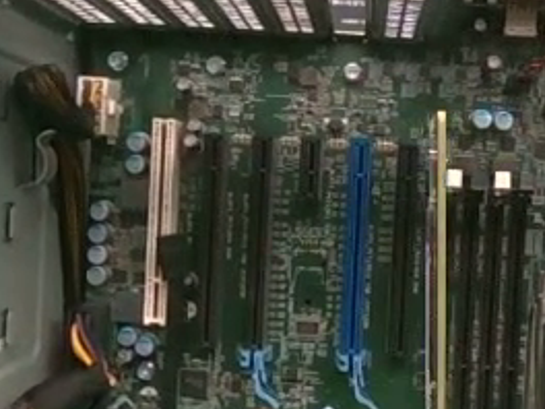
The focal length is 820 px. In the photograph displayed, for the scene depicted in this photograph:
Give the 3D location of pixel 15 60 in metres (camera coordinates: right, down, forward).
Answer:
(-0.090, -0.051, 0.303)

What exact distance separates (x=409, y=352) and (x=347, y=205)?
0.224 feet

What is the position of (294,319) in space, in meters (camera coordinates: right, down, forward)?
(0.010, 0.049, 0.350)

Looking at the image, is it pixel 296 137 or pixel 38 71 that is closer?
pixel 38 71

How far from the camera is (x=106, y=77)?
0.359 m

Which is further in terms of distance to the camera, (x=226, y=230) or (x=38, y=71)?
(x=226, y=230)

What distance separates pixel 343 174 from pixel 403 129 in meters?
0.032

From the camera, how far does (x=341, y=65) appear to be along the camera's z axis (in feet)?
1.141

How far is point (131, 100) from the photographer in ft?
1.173

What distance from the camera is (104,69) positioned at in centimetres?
35.9

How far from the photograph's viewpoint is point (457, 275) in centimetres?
33.9

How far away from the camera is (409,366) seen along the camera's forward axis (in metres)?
0.344

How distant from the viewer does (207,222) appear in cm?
34.6

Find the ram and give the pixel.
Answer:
[442,288]

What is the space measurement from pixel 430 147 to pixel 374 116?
0.027 metres

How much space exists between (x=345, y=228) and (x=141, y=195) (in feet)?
0.285

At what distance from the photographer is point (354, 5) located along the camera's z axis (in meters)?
0.286
